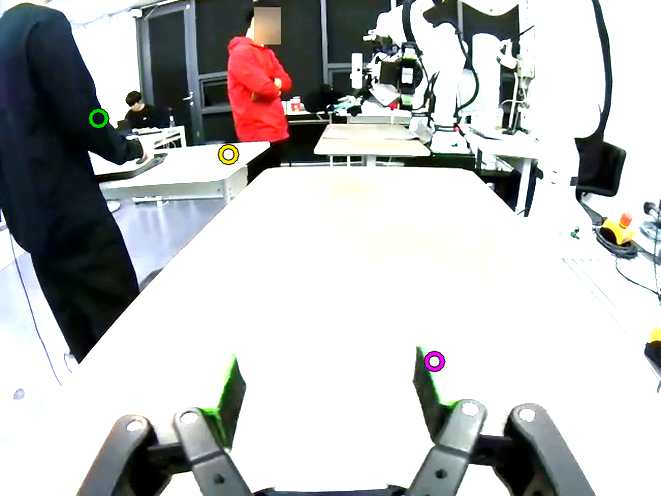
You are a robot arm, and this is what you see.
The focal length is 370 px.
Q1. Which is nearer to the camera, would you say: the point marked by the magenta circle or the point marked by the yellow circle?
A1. the point marked by the magenta circle

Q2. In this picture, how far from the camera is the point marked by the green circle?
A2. about 81.5 cm

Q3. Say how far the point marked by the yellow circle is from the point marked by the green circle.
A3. about 57.0 cm

